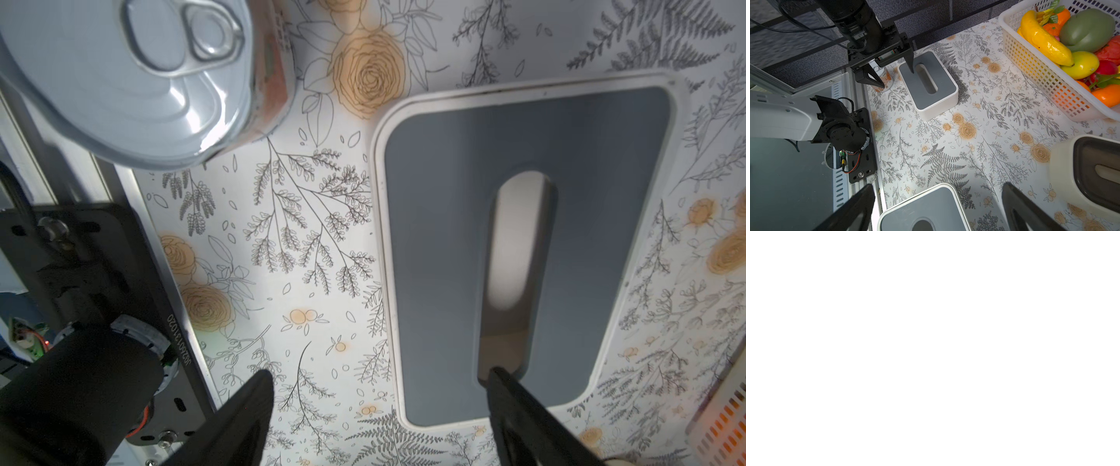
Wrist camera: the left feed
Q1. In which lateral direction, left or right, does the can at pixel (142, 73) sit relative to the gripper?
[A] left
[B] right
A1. [A] left

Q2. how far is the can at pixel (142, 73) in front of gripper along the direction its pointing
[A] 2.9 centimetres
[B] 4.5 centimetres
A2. [A] 2.9 centimetres

